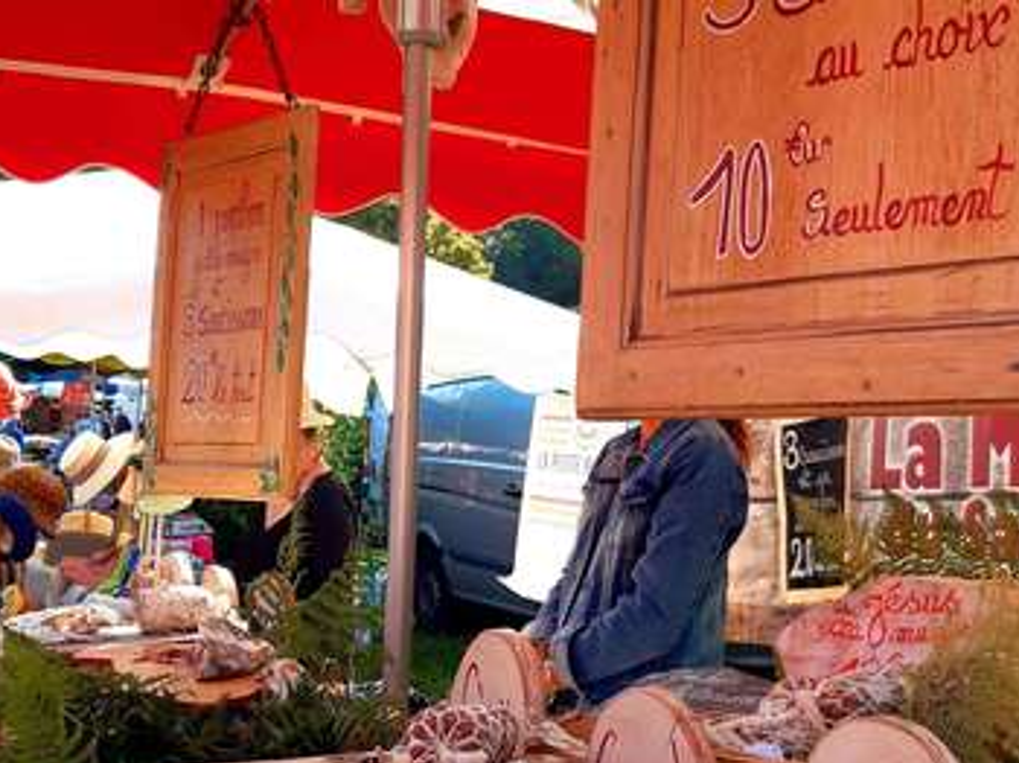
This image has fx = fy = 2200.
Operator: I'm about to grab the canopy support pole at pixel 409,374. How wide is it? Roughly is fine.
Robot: roughly 4 centimetres
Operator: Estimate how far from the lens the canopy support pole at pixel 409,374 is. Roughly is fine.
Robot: 415 centimetres.
